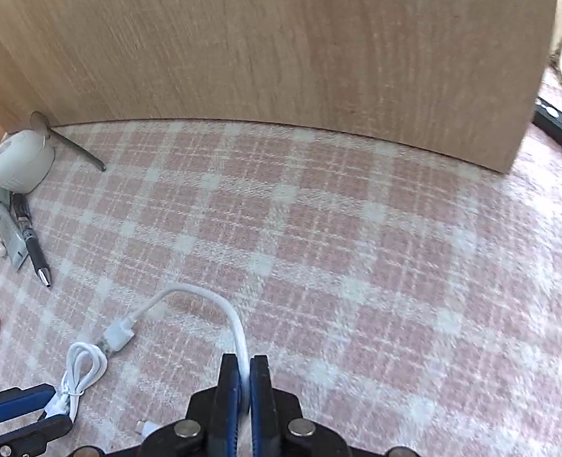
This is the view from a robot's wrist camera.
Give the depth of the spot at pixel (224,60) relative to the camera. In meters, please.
approx. 0.157 meters
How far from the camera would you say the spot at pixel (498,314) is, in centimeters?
approx. 12.4 centimeters
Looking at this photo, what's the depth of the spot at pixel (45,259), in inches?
approx. 8.2 inches
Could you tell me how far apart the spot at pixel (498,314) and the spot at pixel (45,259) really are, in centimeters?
approx. 29.8 centimeters
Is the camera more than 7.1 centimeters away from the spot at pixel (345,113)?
yes
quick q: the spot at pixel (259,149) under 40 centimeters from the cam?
yes
